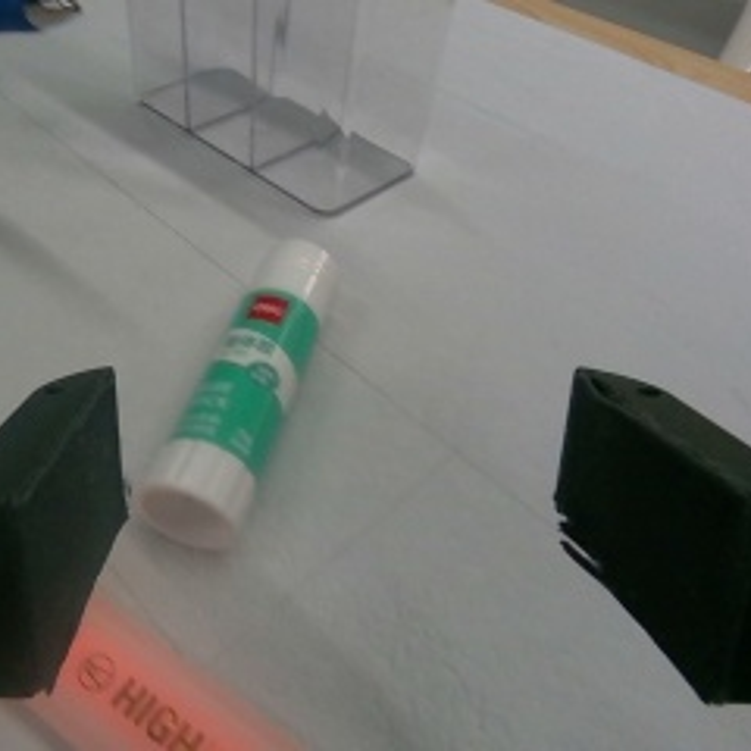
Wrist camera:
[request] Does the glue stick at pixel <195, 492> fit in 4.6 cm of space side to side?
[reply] Yes
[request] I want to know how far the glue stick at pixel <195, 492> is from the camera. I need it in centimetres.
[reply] 15.0 cm
